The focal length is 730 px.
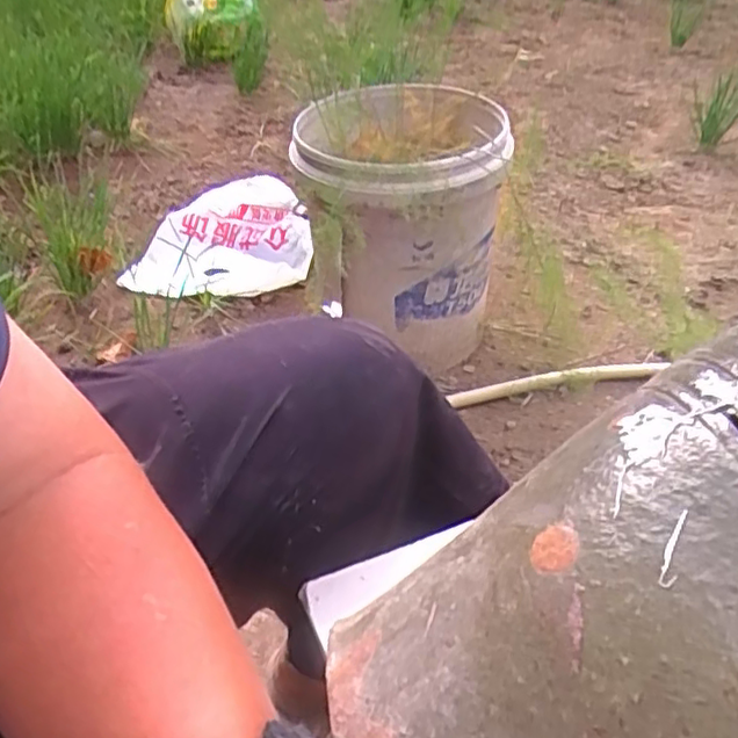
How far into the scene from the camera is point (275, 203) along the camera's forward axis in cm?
142.7

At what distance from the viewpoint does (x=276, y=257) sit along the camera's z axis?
4.399 feet

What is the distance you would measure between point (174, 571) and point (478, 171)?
2.411 feet

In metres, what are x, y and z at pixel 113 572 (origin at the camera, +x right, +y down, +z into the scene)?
(-0.086, 0.069, 0.245)

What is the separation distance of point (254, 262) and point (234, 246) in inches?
4.20

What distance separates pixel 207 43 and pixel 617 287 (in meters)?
1.681

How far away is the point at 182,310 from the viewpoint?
1231 millimetres

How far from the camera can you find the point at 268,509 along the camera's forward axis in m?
0.408

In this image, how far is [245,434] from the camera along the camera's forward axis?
1.298ft

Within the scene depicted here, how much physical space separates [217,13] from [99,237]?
4.492 feet

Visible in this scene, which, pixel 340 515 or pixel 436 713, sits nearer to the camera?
pixel 436 713

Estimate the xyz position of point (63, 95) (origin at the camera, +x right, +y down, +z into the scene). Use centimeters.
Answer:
(-73.1, -65.3, 173.5)

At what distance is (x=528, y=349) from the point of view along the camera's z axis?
1180 mm

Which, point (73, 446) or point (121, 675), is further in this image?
point (73, 446)

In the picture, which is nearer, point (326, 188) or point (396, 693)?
point (396, 693)

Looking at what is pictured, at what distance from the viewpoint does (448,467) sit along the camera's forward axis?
0.543 m

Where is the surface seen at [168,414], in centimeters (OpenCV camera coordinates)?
(-11.1, 2.5, 40.1)

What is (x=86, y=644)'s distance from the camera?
0.765ft

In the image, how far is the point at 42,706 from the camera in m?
0.230

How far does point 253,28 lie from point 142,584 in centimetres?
236.9

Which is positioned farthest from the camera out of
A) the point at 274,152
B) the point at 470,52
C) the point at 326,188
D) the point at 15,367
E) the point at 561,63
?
the point at 470,52

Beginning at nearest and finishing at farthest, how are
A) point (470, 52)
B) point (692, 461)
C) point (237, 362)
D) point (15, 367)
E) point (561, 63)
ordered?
point (692, 461) → point (15, 367) → point (237, 362) → point (561, 63) → point (470, 52)

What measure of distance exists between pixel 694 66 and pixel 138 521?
78.00 inches
